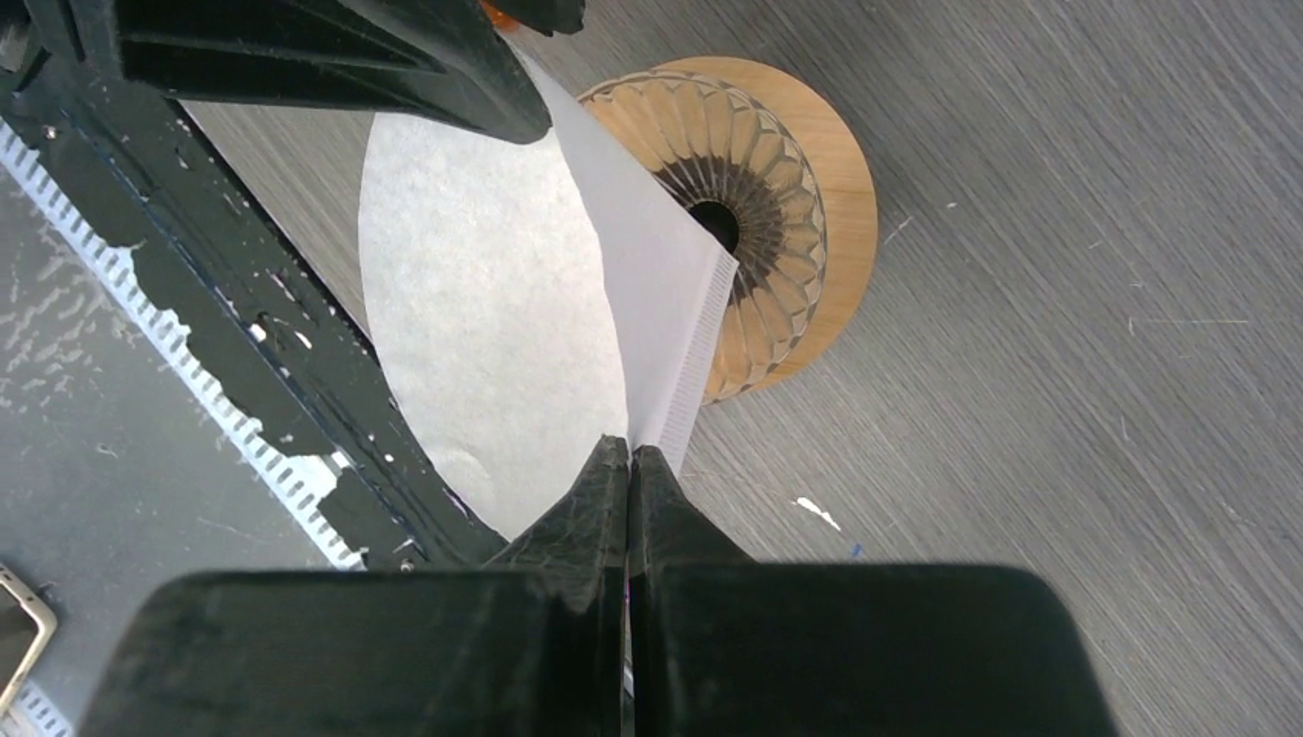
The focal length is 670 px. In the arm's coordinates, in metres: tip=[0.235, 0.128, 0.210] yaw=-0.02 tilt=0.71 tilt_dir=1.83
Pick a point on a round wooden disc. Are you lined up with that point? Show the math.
Round wooden disc: at (812, 122)
Going straight down, the gripper lands at: (725, 337)
Gap right in the image ≈ 0.038 m
Gap up in the image ≈ 0.088 m
Image right, in the arm's axes = (cos(yaw), sin(yaw)) = (cos(-0.02), sin(-0.02)) = (1.000, -0.020)
Image up, in the arm's axes = (-sin(yaw), cos(yaw)) = (0.020, 1.000)
Move = gap right × image right + gap up × image up = 0.038 × (1.000, -0.020) + 0.088 × (0.020, 1.000) = (0.040, 0.087) m
Target = tip + move = (0.235, 0.128) + (0.040, 0.087) = (0.275, 0.215) m
Distance to move = √(0.040² + 0.087²) = 0.096 m
Lined up (within 0.02 m)? 0.096 ≥ 0.02, so no
